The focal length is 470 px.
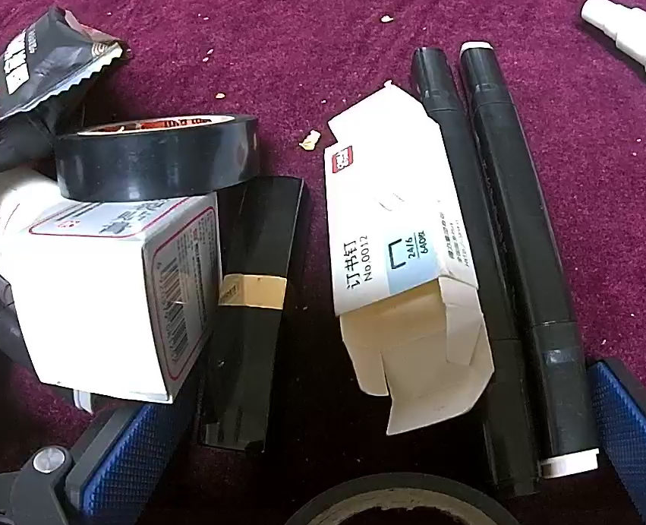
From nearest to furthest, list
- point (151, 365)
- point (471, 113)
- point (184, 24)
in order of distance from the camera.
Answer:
point (151, 365) → point (471, 113) → point (184, 24)

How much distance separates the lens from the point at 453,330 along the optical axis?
0.317 feet

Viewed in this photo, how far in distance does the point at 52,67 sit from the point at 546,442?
156 mm

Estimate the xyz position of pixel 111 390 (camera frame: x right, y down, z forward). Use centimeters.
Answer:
(-4.3, 2.6, 8.5)

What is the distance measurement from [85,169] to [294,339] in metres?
0.068

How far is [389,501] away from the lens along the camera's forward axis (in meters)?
0.086

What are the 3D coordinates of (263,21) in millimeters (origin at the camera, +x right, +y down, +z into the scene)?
(-31, -111, 196)

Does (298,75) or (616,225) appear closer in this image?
(616,225)

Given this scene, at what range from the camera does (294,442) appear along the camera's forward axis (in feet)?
0.362

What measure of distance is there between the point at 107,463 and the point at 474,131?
134 millimetres

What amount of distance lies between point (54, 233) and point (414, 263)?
3.02 inches

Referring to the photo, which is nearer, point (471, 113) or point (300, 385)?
point (300, 385)

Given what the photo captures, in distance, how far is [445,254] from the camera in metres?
0.100

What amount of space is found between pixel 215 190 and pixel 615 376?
0.105m

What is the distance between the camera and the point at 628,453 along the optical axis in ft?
0.250

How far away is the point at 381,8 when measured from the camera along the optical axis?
0.192m

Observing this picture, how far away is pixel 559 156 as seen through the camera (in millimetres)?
140

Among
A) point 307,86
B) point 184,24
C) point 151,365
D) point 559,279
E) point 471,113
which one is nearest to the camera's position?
point 151,365

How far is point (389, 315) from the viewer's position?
0.104 metres

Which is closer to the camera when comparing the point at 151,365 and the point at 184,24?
the point at 151,365

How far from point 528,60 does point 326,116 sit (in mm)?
89

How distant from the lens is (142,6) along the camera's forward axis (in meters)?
0.222

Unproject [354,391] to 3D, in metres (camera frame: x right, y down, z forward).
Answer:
(0.007, 0.033, 0.115)
